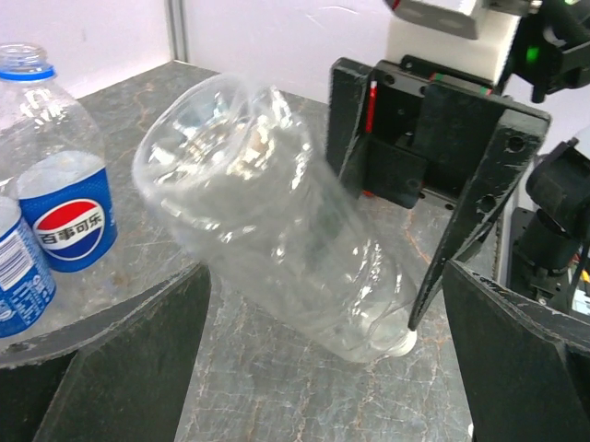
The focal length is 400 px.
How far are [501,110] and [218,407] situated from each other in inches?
11.67

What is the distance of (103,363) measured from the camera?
0.273 ft

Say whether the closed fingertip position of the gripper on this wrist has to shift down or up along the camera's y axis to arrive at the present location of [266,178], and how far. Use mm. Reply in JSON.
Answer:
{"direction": "up", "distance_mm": 32}

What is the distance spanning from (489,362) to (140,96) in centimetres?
75.5

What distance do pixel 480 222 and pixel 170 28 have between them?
2.835ft

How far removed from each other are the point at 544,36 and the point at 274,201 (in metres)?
0.230

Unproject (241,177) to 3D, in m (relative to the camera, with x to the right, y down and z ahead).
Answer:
(-0.015, -0.013, 0.116)

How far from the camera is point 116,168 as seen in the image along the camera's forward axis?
22.21 inches

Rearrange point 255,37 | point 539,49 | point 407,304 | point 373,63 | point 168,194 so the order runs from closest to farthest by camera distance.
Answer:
point 168,194 < point 407,304 < point 539,49 < point 373,63 < point 255,37

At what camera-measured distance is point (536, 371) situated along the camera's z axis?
0.256 feet

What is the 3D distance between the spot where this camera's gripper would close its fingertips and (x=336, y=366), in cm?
23.9

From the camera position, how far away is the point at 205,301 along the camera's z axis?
0.149m

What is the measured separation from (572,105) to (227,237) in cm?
71.7

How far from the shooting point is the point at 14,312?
0.284 m

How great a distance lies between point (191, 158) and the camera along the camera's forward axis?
0.119 metres

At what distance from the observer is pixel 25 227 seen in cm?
28.3

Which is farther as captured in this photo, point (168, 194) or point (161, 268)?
point (161, 268)

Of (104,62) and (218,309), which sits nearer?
(218,309)

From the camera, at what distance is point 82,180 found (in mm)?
311

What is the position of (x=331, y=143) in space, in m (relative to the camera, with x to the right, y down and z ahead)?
(0.021, -0.043, 0.222)

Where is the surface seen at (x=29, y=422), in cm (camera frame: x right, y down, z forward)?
(-4.0, 3.1, 6.4)

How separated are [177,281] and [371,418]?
0.870 ft

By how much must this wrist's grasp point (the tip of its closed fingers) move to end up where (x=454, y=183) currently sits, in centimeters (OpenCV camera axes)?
(8.5, -4.2, 8.5)

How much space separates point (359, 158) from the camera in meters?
0.237

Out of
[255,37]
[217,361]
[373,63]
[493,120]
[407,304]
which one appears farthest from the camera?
[255,37]

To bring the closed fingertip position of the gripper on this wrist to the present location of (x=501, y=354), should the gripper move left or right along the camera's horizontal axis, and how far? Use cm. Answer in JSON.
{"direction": "right", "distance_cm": 4.0}

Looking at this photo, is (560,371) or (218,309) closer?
(560,371)
